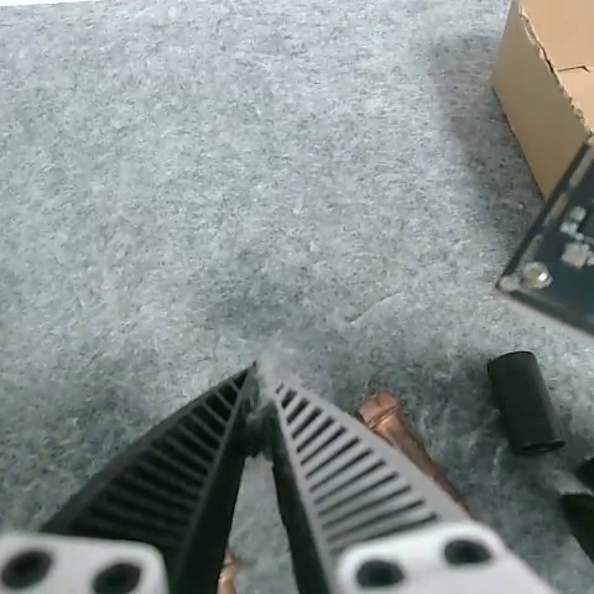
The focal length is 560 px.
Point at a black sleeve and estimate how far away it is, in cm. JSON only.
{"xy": [525, 400], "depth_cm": 19.9}
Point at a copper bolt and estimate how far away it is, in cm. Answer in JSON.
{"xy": [402, 431], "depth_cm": 19.6}
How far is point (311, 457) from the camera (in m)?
0.098
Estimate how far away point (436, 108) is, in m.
0.290
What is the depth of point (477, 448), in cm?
20.1
